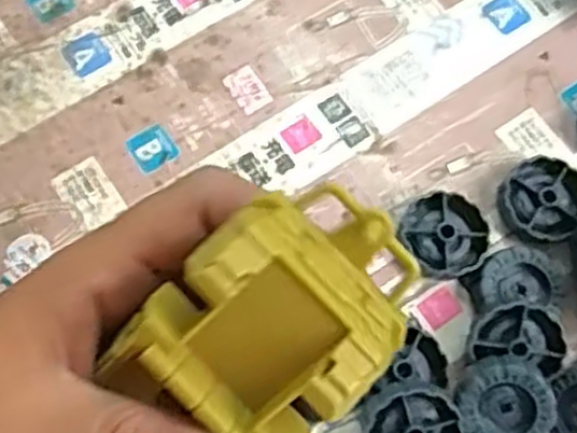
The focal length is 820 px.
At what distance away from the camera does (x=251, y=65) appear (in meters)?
0.405

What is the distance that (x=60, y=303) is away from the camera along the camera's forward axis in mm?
223

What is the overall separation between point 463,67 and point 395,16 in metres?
0.043

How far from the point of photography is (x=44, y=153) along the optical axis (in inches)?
14.84

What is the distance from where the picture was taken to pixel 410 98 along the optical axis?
40.8cm

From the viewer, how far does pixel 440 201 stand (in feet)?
1.245

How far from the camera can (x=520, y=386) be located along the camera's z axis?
344 millimetres

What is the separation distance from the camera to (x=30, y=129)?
1.248 ft

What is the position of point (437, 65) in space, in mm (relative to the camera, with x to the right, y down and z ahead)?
(73, -75, 415)

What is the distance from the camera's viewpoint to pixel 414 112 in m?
0.406

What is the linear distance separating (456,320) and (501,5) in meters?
0.167

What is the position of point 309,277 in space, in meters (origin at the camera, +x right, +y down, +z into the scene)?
(0.005, 0.015, 0.205)

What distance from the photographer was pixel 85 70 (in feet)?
1.294

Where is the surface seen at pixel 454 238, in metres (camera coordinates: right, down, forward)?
(0.073, 0.010, 0.375)

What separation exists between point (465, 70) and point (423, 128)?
0.040 meters

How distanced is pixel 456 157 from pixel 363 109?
0.164 ft

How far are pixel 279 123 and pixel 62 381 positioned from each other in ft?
0.685
